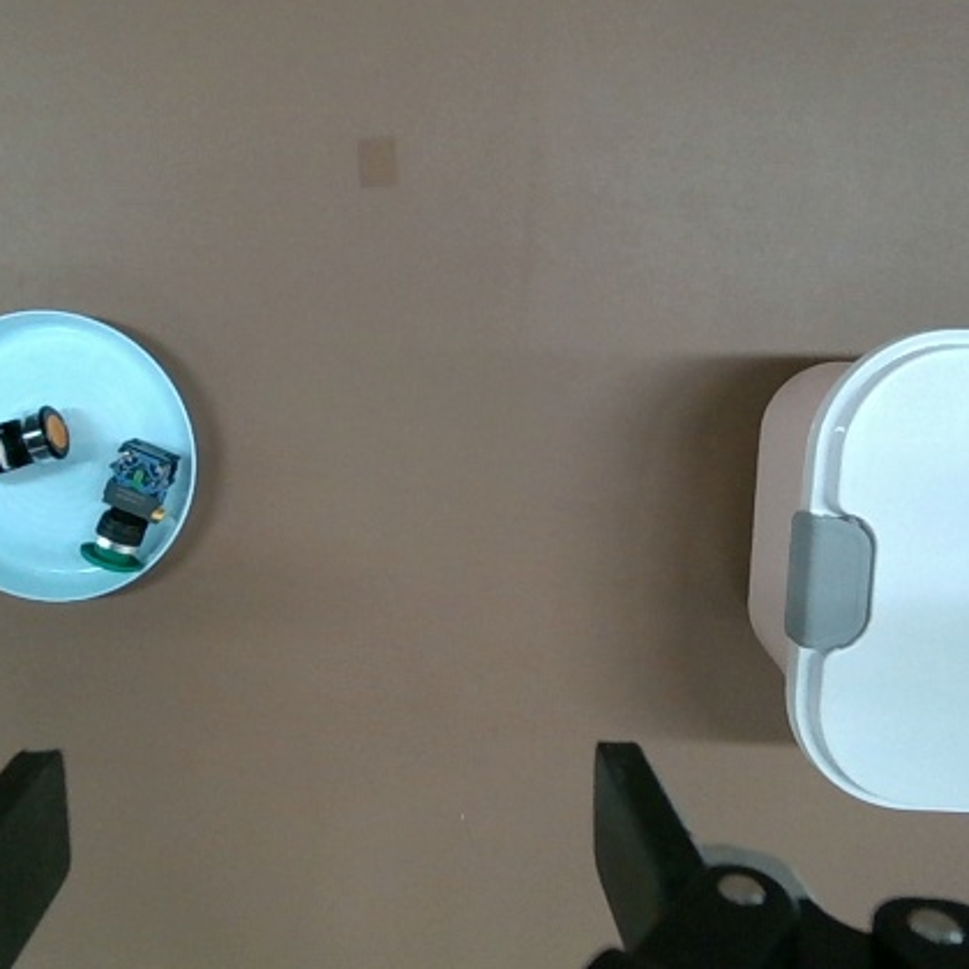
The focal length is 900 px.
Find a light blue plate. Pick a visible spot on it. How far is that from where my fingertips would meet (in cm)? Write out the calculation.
Where the fingertips would meet: at (336, 763), depth ≈ 16.4 cm
Light blue plate: at (12, 529), depth ≈ 57.9 cm
Forward = object depth − fingertip depth = 57.9 − 16.4 = 41.5 cm
Right of the fingertips ≈ -23.7 cm
Down from the fingertips ≈ 0.5 cm
Straight-line distance = √(forward² + right² + down²) = √(41.5² + (-23.7)² + 0.5²) = 47.8 cm
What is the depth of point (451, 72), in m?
0.54
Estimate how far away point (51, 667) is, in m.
0.59
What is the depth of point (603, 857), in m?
0.14
